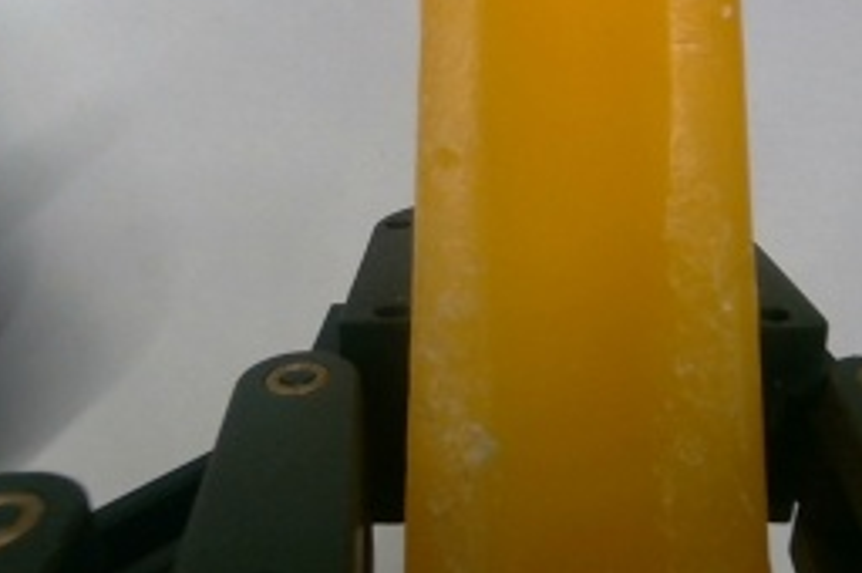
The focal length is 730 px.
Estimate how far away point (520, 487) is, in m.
0.071
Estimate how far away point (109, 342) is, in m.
0.187
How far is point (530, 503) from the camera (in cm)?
7.1
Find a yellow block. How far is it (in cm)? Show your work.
Pixel: (587, 500)
Edge pixels: (415, 283), (752, 283)
Span in pixels = 752 - 415 = 337 px
Actual span ~ 3.4 cm
Depth = focal length * actual span / span in pixels = 730 * 3.4 / 337 = 7.4 cm
